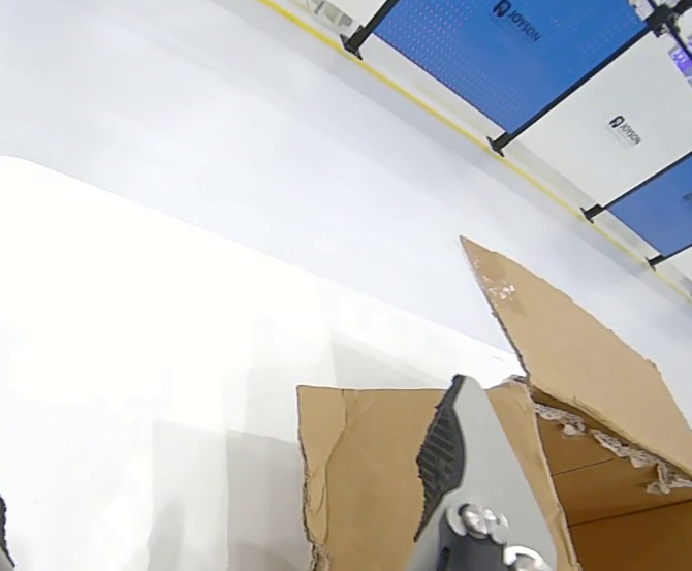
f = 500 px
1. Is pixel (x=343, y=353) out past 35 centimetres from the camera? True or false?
true
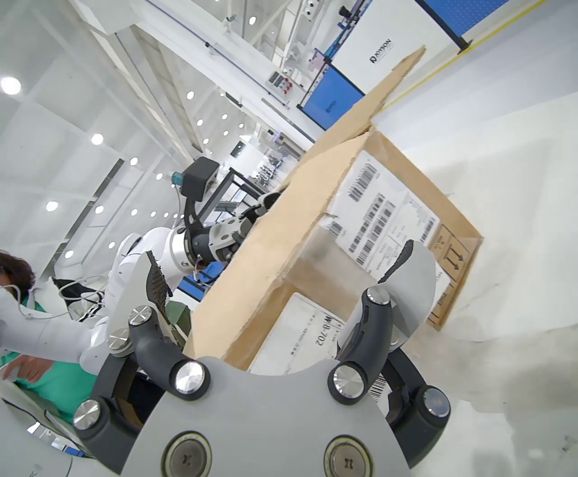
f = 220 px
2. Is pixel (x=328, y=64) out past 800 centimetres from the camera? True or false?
false
